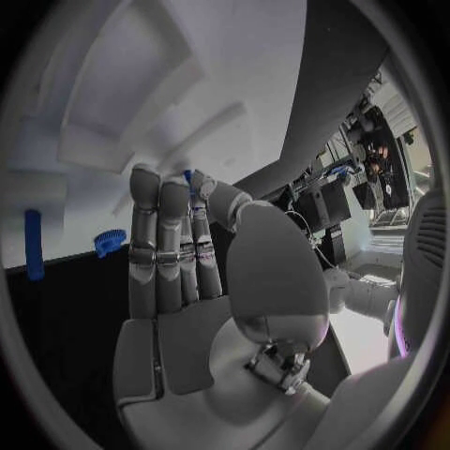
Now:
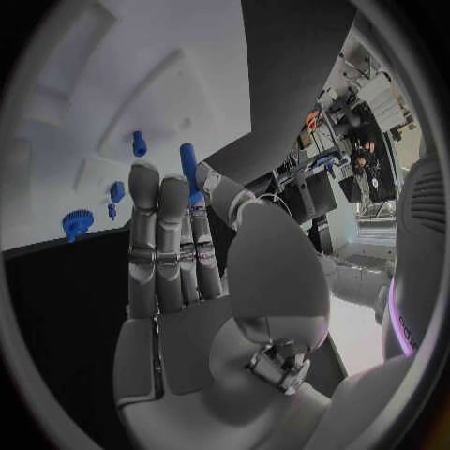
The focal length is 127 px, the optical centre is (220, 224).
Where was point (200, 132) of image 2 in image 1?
[237, 166]
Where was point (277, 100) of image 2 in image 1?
[305, 134]
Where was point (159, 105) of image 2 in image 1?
[211, 150]
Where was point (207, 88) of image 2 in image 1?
[253, 134]
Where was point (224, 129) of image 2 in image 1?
[257, 161]
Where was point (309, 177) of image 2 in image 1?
[324, 186]
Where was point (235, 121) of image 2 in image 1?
[268, 154]
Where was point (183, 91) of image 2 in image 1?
[233, 138]
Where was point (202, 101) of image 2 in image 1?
[246, 144]
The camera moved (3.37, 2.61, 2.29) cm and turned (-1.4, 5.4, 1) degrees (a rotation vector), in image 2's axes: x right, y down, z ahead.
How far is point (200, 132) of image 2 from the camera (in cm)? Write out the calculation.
In image 1: (237, 166)
Lens distortion: too large to triangulate
Depth by eye ≈ 14.8 cm
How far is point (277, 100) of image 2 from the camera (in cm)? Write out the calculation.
In image 1: (305, 134)
Lens distortion: too large to triangulate
Depth by eye ≈ 14.3 cm
